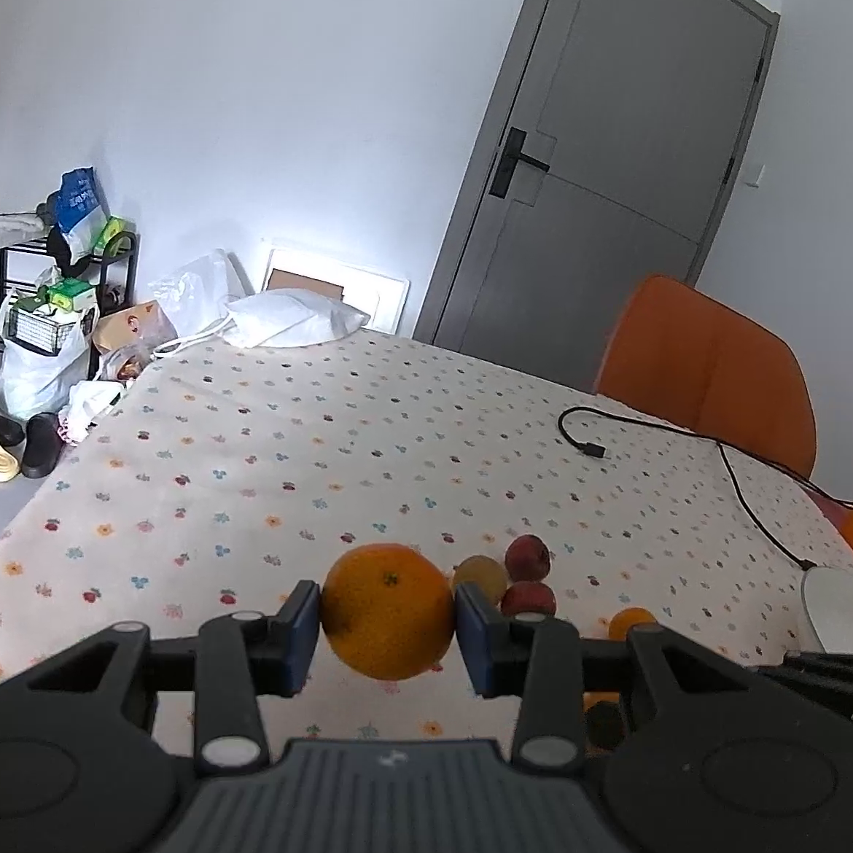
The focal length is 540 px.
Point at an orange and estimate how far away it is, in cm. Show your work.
Position in the image: (387, 607)
Opposite edges: (387, 544), (387, 680)
Size in the image = 680 - 544 = 136 px
Actual size ≈ 3.6 cm
Distance from the camera = focal length × actual size / size in the image = 540 × 3.6 / 136 = 14.3 cm
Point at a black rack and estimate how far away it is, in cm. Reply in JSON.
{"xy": [124, 245], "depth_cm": 152.1}
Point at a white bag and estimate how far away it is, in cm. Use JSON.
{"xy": [34, 383], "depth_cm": 131.4}
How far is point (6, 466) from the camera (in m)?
1.192
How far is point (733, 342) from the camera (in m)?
0.775
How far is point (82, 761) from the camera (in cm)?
5.1
